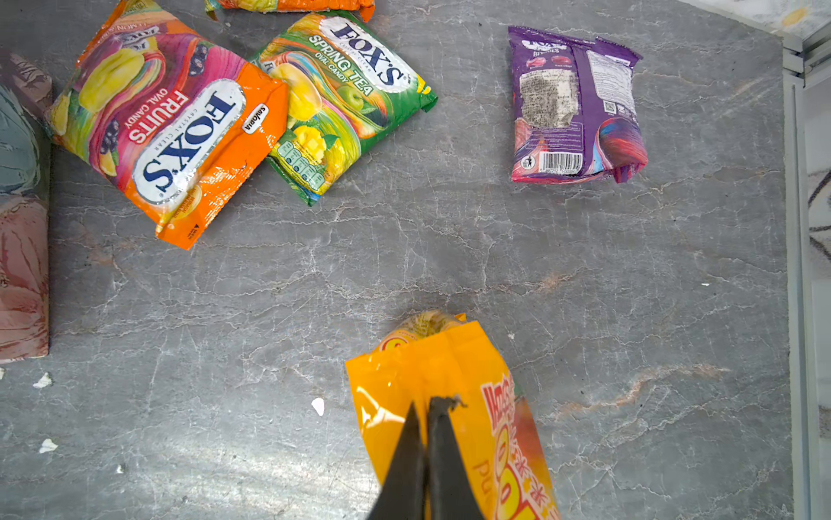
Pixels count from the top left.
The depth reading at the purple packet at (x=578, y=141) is 25.1 centimeters.
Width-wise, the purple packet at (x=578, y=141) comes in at 11.3 centimeters.
